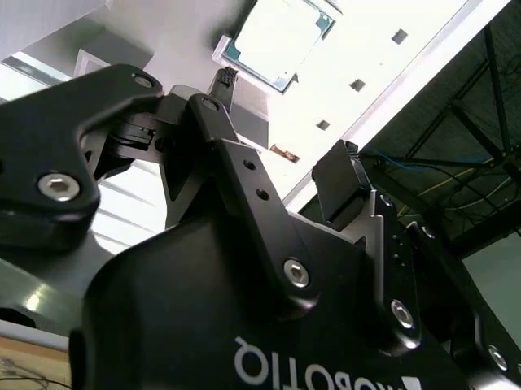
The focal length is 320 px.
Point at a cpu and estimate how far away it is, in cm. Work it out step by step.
Position in the image: (278, 37)
Edges: (248, 16), (307, 58)
Apparent span = sqrt((307 - 248)^2 + (58 - 16)^2) = 72 px
True span: about 4.5 cm
Depth = focal length * true span / apparent span = 320 * 4.5 / 72 = 20.0 cm
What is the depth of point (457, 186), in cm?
134.3
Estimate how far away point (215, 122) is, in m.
0.105
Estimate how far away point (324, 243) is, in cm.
9.3
